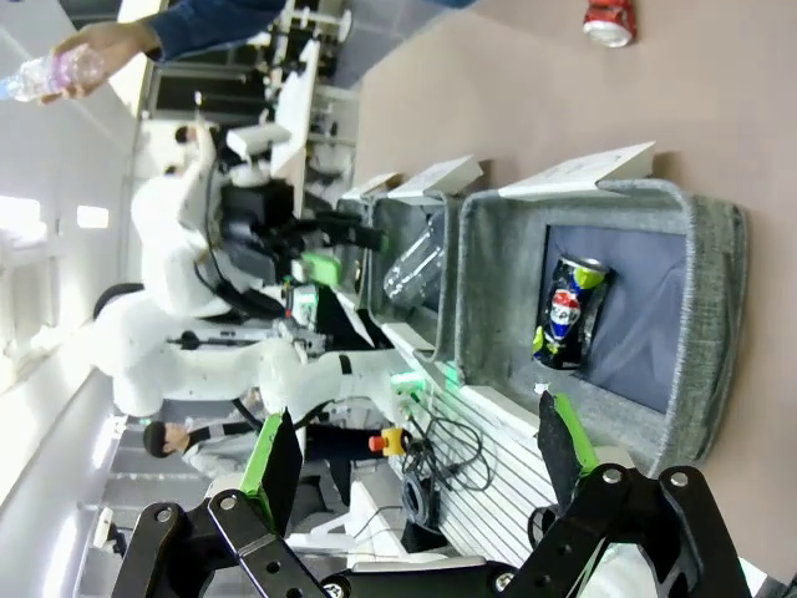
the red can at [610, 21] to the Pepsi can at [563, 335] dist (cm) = 31.1
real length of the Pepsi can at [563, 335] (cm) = 11.1
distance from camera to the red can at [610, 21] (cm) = 33.6
